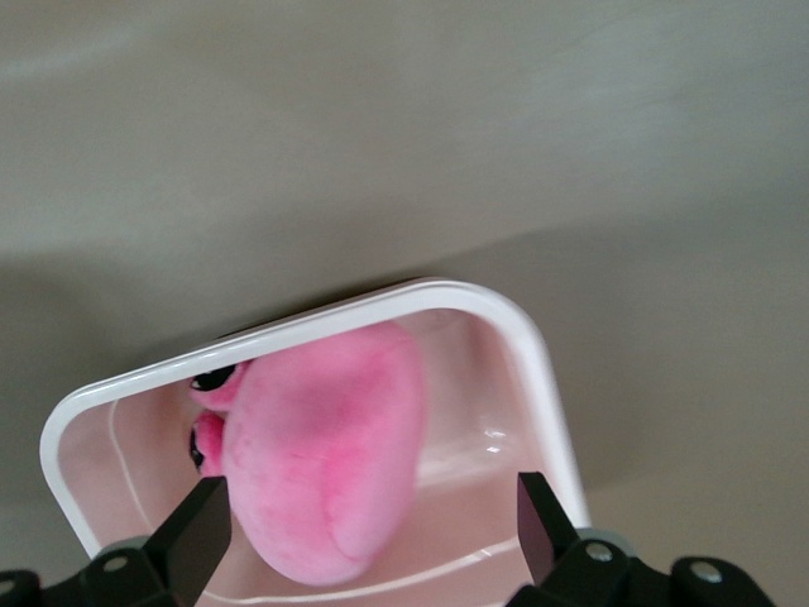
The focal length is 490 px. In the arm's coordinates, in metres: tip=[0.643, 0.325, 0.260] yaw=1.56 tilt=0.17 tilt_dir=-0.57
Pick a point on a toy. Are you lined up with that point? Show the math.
Toy: at (310, 426)
Where the gripper would land: (419, 296)
Gap right in the picture ≈ -0.057 m
Gap up in the picture ≈ -0.045 m
Picture right, in the arm's axes = (cos(yaw), sin(yaw)) = (cos(1.56), sin(1.56)) = (0.011, 1.000)
Picture up, in the arm's axes = (-sin(yaw), cos(yaw)) = (-1.000, 0.011)
Move = gap right · picture right + gap up · picture up = -0.057 · (0.011, 1.000) + (-0.045) · (-1.000, 0.011) = (0.044, -0.057) m
Goal = tip + move = (0.643, 0.325) + (0.044, -0.057) = (0.687, 0.268) m
Distance to move = √(0.044² + (-0.057)²) = 0.072 m
Lined up (within 0.02 m)? 0.072 ≥ 0.02, so no
